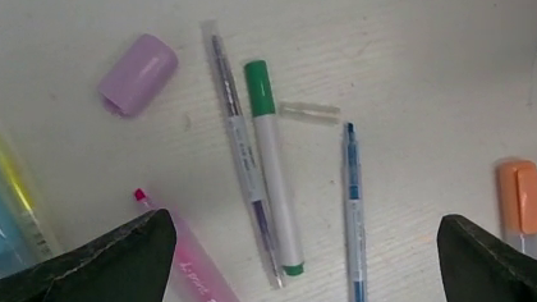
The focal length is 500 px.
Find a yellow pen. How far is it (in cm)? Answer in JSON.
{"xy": [40, 236], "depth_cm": 25.9}
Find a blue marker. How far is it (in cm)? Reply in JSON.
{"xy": [354, 223], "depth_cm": 29.4}
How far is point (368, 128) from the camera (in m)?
0.303
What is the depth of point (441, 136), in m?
0.314
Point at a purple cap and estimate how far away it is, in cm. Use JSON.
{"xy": [140, 76], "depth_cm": 25.7}
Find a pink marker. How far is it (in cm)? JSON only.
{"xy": [205, 289], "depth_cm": 27.0}
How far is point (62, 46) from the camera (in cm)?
26.3
